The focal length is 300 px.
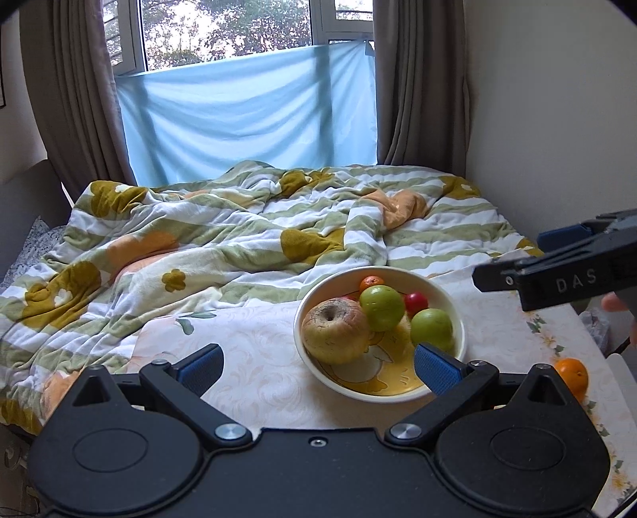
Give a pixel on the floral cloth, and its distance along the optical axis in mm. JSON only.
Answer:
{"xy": [258, 359], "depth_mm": 330}

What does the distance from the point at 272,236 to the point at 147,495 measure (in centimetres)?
74.8

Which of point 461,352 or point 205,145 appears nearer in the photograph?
point 461,352

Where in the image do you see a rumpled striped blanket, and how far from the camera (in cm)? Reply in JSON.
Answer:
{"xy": [239, 239], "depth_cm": 79.0}

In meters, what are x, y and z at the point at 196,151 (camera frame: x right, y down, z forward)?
(-0.614, -0.638, 1.310)

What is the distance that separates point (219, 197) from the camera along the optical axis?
0.945 meters

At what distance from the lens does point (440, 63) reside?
3.282ft

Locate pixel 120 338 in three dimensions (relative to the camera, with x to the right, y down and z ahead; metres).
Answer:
(-0.474, 0.142, 0.586)

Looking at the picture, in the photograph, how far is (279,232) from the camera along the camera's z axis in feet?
2.522

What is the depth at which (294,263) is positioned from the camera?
0.743 metres

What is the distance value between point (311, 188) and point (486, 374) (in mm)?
1049

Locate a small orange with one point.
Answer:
(371, 283)

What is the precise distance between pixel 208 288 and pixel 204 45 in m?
1.190

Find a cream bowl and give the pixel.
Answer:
[310, 303]

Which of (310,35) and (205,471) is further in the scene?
(310,35)

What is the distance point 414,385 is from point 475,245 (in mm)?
621

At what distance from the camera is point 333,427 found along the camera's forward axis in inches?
10.43

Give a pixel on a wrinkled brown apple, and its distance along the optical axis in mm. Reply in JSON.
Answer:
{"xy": [335, 331], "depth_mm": 277}

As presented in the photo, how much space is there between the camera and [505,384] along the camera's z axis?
0.080m

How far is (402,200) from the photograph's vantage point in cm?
91.5

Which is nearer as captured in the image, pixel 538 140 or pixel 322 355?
pixel 322 355

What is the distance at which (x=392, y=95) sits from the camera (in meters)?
1.140
